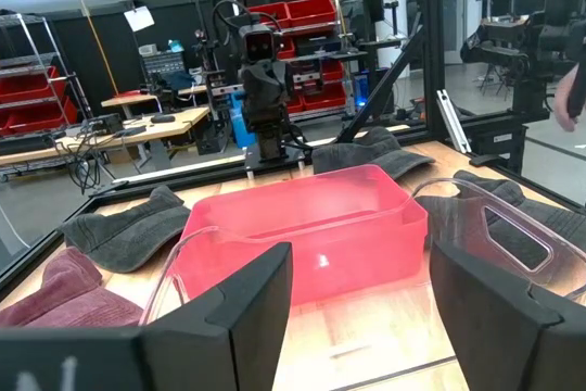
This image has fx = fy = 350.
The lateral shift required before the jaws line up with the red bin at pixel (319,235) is 2 cm left.
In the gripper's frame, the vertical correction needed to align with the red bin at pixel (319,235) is 9 cm down.
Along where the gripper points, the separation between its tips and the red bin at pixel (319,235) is 21 cm.
